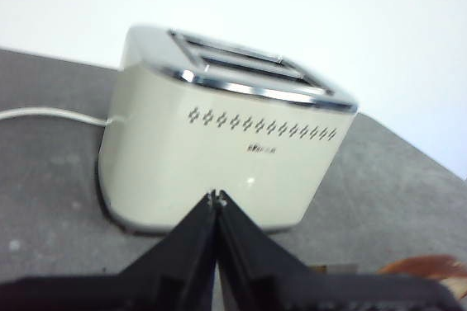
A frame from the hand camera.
Find a toaster and give the pixel. (218, 152)
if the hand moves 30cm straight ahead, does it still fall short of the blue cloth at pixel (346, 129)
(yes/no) The camera can't see the blue cloth from here.
